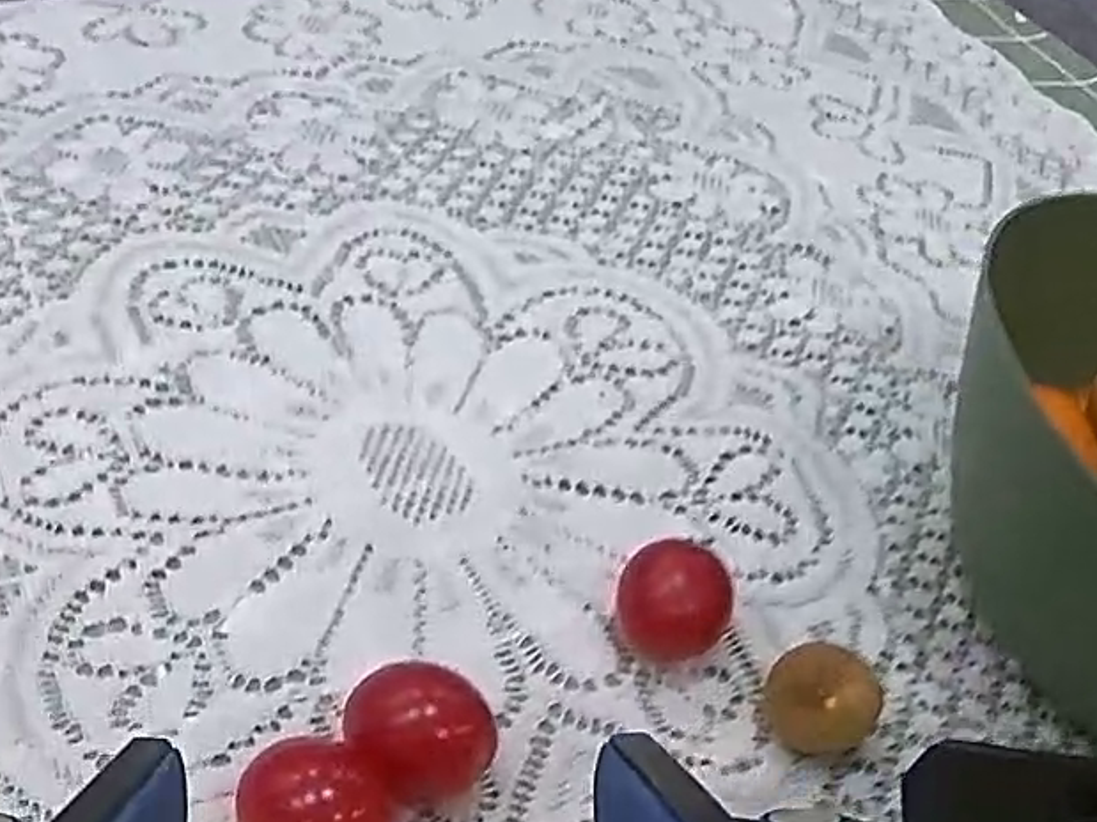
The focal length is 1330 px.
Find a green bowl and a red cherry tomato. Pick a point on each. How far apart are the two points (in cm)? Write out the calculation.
Green bowl: pixel (1085, 599), depth ≈ 27.1 cm
Red cherry tomato: pixel (415, 720), depth ≈ 26.5 cm
Offset in the image plane ≈ 15.5 cm
Depth offset = 27.1 - 26.5 = 0.6 cm
Distance = sqrt(offset in the image plane^2 + depth offset^2) = sqrt(15.5^2 + 0.6^2) = 15.5 cm
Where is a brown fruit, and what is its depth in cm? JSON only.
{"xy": [819, 695], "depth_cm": 28.5}
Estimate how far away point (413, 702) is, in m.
0.268
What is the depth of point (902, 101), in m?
0.578
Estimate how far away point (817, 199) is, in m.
0.492
